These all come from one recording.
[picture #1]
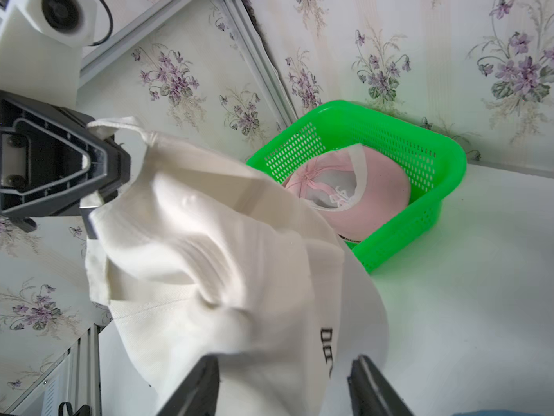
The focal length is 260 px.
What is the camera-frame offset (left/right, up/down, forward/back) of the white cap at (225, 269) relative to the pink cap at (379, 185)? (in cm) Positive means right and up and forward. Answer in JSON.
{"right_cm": -18.7, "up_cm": -6.9, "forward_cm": -34.3}
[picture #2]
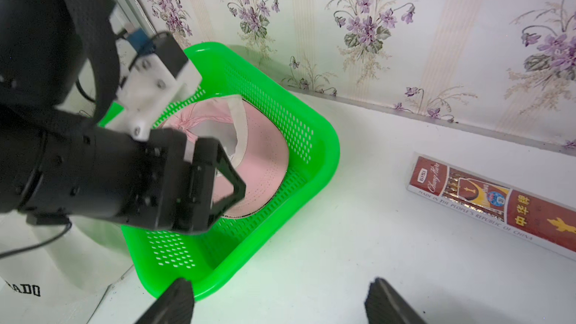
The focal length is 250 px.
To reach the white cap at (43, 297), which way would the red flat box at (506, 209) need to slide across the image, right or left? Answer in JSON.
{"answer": "left"}
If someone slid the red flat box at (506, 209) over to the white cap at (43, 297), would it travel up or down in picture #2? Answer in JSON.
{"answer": "down"}
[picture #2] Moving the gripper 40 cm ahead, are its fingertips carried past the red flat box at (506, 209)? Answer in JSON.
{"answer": true}
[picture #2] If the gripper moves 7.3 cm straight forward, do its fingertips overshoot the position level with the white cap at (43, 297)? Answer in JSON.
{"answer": false}
